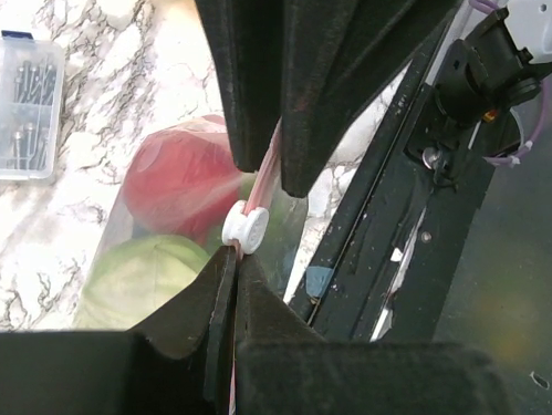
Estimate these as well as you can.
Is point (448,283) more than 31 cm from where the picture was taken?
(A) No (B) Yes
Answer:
B
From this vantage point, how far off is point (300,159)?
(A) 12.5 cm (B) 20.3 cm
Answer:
A
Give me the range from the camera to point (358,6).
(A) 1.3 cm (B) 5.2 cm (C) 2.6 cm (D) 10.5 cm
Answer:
D
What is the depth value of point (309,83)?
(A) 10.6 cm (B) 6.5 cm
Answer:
A
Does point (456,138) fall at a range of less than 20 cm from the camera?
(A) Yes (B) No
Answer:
B
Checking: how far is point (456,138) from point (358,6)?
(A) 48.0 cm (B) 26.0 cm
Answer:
A
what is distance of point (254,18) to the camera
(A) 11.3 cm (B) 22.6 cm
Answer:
A
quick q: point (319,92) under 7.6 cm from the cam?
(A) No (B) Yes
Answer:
A
